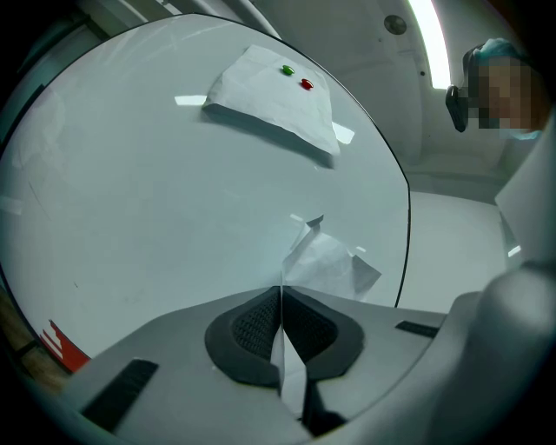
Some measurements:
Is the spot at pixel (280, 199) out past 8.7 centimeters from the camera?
yes
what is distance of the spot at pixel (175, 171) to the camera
9.8 centimeters
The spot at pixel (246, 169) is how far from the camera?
13.0 centimeters
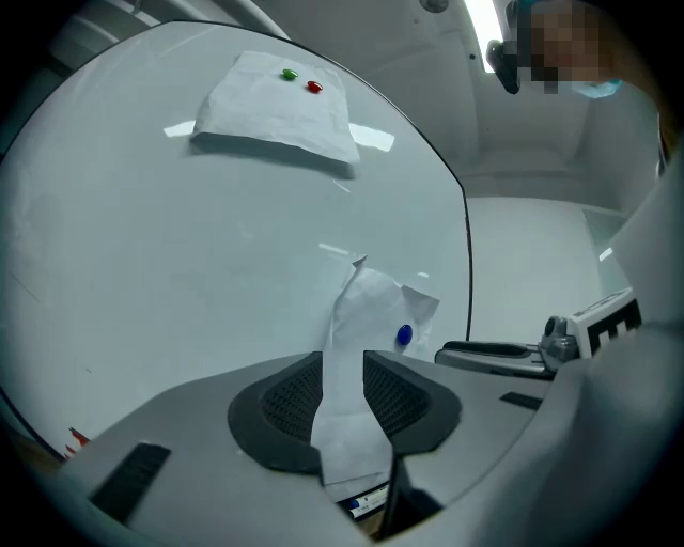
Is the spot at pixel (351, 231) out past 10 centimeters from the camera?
yes
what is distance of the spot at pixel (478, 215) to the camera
124.2 centimeters
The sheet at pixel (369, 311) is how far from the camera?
18.2 centimeters
